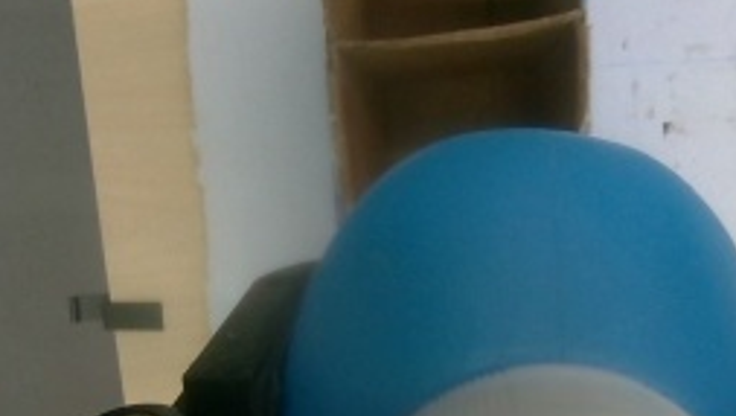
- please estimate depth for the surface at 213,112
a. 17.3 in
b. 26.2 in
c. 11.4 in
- a
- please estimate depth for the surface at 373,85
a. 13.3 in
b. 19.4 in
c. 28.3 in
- a
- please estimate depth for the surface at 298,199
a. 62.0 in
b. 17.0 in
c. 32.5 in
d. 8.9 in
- b
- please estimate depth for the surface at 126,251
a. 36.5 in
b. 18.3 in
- b
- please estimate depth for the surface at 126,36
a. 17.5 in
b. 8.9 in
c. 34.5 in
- a
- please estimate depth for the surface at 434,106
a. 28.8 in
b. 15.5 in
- b
